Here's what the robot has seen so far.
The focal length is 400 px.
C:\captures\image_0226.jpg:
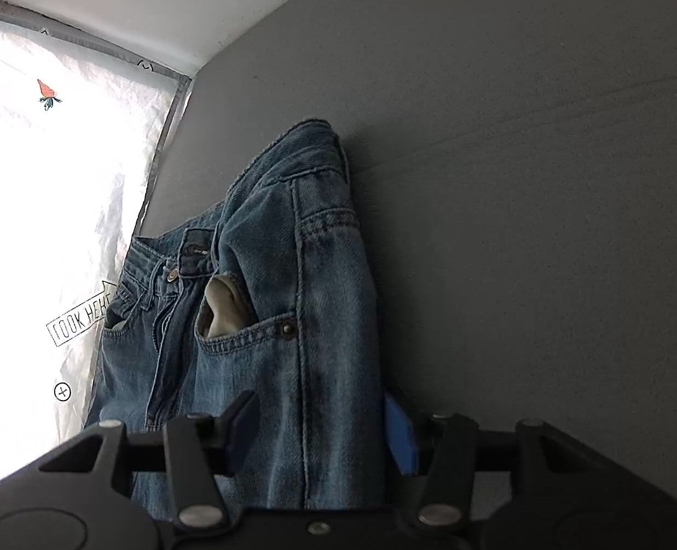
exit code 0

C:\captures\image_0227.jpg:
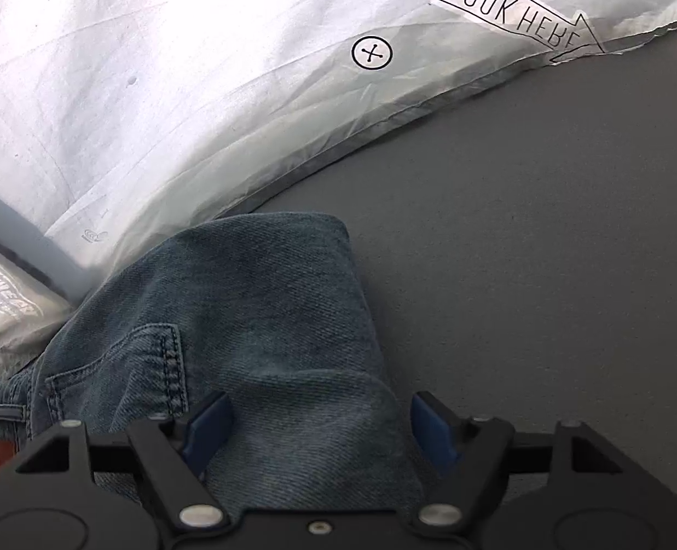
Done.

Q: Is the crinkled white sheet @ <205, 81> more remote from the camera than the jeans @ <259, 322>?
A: Yes
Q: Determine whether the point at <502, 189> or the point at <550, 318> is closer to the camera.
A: point at <550, 318>
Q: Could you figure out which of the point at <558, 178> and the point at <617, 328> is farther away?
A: point at <558, 178>
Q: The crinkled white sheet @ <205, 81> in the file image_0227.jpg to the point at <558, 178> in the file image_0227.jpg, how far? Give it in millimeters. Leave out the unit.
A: 238
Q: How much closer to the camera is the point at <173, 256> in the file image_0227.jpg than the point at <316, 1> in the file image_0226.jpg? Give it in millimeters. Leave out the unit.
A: 161
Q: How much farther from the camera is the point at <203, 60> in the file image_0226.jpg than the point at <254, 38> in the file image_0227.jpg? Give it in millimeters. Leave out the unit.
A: 255
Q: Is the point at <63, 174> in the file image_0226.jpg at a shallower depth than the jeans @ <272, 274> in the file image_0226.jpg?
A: No
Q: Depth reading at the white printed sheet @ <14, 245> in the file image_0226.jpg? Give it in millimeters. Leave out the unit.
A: 423
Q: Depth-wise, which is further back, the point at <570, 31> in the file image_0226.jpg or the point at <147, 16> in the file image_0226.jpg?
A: point at <147, 16> in the file image_0226.jpg
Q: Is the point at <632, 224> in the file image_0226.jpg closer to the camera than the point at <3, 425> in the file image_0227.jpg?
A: Yes
